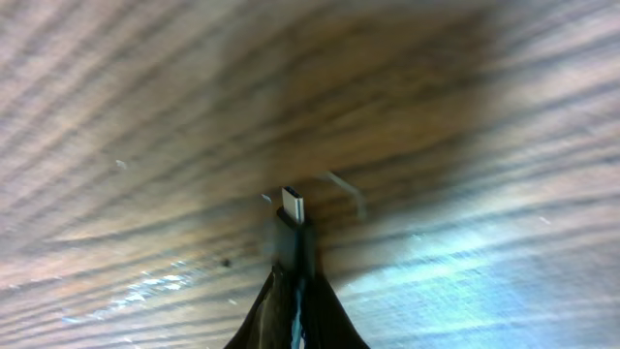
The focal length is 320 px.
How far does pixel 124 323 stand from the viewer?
0.120 metres

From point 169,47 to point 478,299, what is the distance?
0.107 m

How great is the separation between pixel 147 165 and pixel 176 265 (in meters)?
0.036

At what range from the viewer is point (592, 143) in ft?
0.225

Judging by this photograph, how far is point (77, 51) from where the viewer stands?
7.9cm

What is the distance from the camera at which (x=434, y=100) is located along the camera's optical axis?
7.0 centimetres

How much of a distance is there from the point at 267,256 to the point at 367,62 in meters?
0.062

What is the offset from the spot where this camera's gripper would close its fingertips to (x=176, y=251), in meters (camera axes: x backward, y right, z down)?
(-0.006, -0.042, -0.010)

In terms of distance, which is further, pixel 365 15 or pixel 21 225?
pixel 21 225

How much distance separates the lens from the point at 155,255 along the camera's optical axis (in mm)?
103

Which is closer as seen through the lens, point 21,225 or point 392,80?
point 392,80

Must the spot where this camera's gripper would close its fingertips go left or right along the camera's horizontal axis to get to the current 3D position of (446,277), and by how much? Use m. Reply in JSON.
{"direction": "right", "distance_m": 0.040}

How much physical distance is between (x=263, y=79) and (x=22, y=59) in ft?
0.215

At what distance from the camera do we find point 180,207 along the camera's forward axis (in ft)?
0.307

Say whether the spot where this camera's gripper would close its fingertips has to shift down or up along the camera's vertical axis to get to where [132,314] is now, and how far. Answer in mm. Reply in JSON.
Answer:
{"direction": "down", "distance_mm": 18}

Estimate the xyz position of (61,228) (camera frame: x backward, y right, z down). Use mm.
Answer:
(-105, -83, 19)

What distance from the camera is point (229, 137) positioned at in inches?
3.23

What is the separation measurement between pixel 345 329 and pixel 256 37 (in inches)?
2.56

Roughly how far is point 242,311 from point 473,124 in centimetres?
9.1

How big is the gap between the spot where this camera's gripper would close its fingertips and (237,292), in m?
0.025

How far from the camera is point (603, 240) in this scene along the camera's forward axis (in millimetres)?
77

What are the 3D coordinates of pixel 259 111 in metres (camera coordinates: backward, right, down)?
(-0.078, -0.012, -0.015)

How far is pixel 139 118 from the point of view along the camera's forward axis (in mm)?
84

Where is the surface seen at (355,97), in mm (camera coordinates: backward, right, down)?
(-73, 11, -18)

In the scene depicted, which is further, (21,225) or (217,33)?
(21,225)
